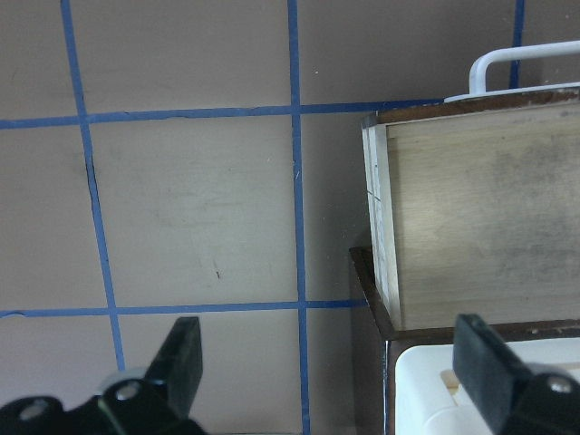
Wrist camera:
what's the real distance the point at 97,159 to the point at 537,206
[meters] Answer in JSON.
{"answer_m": 0.459}
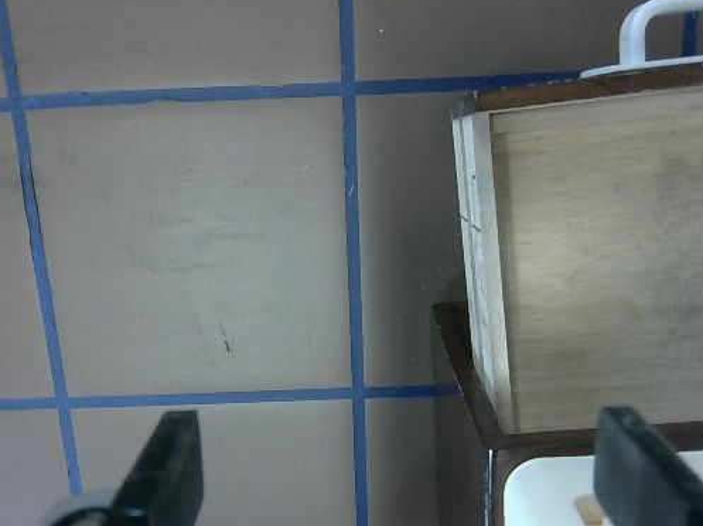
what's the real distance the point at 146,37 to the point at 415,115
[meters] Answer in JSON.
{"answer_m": 0.197}
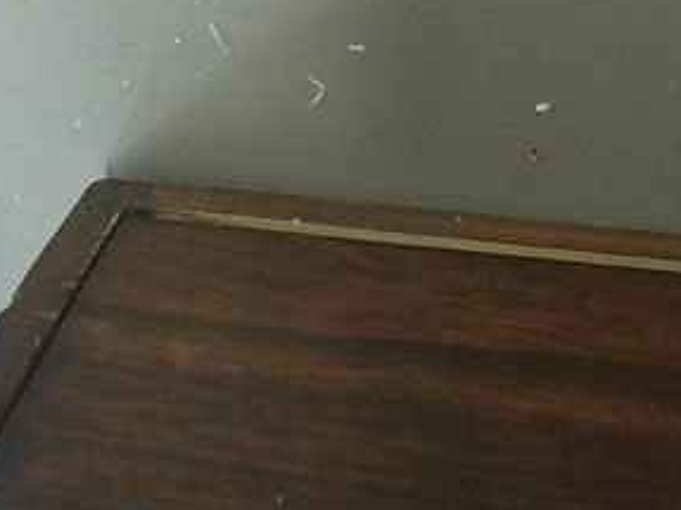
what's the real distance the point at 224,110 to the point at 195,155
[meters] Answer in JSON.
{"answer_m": 0.016}
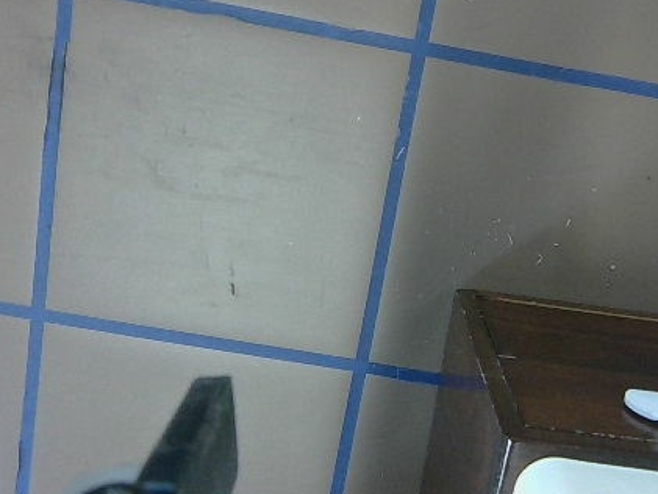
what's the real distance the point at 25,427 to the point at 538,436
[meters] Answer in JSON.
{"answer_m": 0.411}
